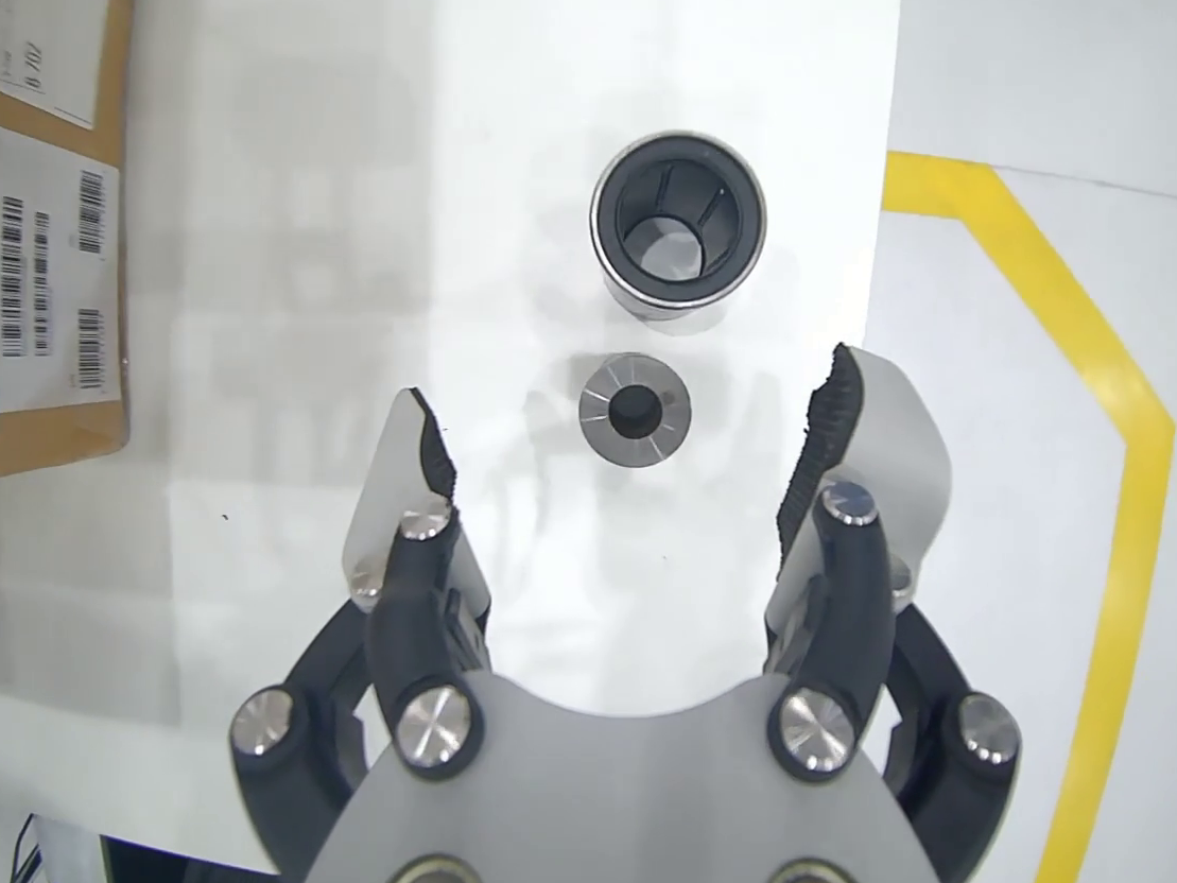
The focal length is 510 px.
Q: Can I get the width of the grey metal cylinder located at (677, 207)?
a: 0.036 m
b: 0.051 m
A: b
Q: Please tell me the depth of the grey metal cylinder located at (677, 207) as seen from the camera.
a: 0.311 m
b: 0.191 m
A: b
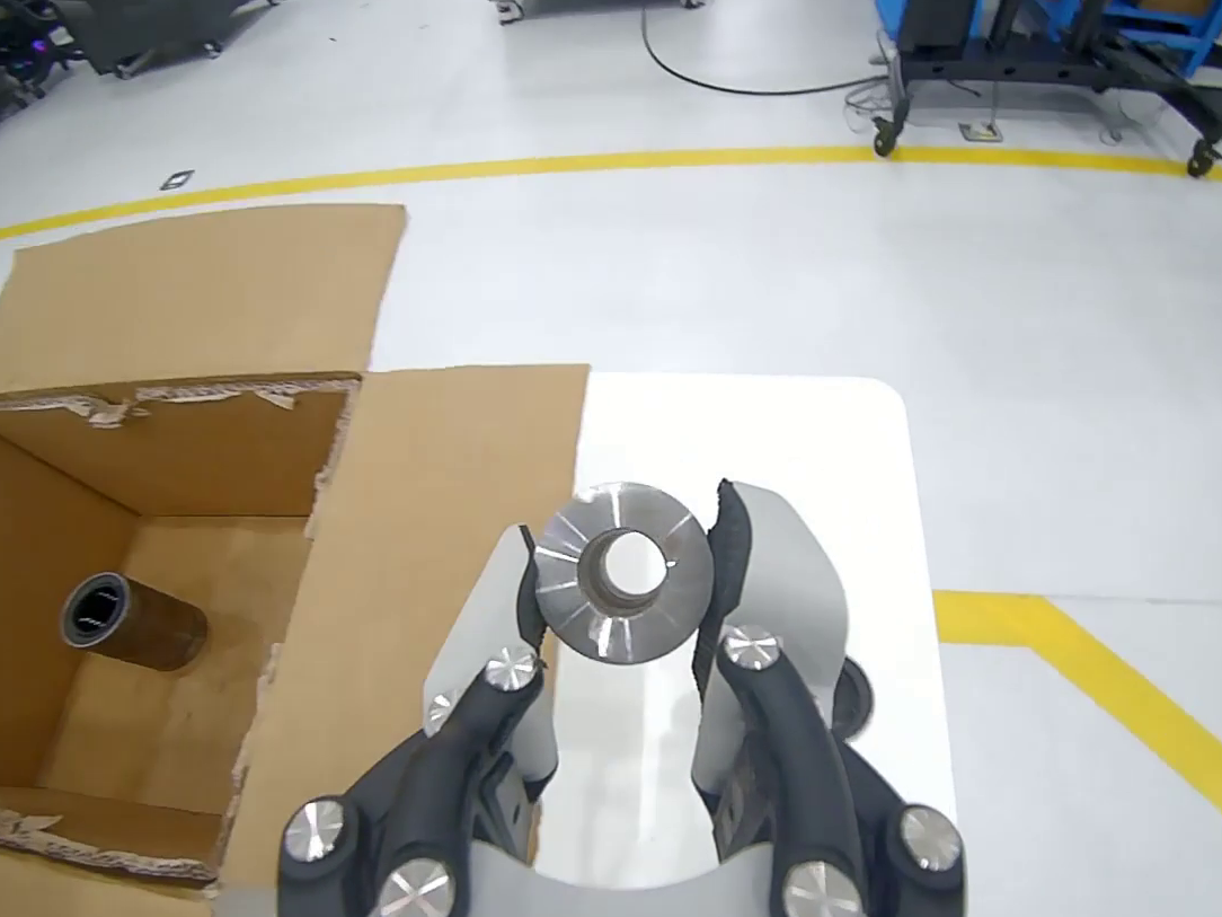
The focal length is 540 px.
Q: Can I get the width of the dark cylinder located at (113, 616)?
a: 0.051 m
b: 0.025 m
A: a
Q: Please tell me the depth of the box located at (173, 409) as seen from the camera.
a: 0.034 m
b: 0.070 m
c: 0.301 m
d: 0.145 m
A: c
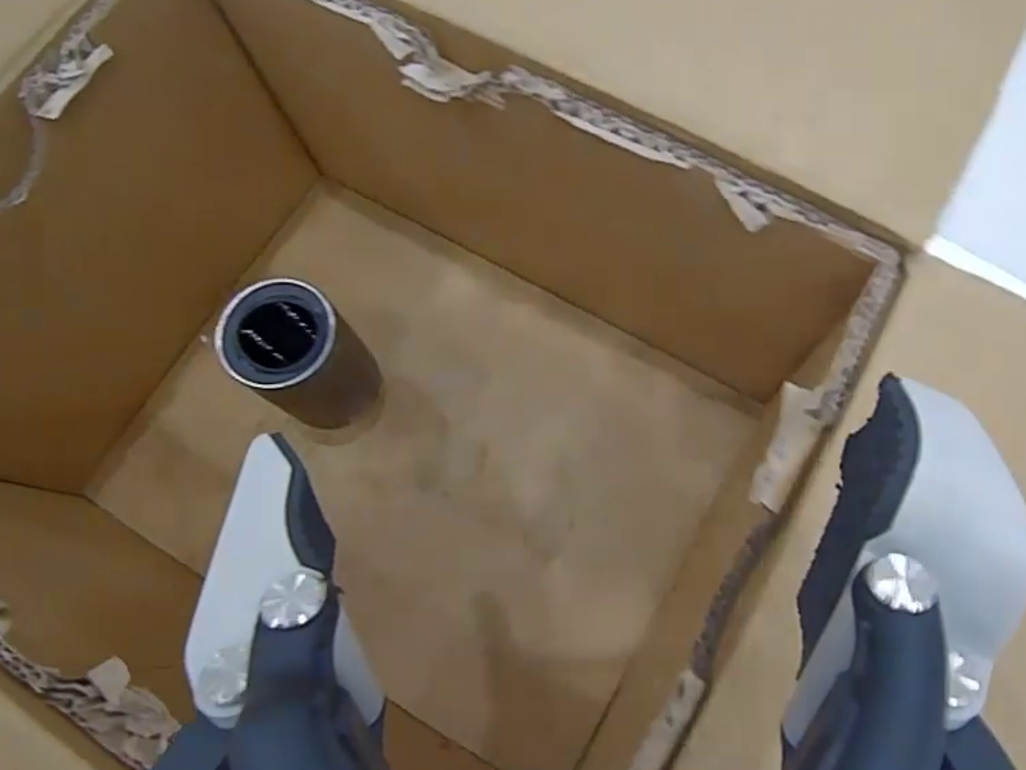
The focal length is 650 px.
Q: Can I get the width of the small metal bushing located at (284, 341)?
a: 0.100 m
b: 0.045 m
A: b
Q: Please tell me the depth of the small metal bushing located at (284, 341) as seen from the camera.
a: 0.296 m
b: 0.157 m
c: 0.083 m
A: a
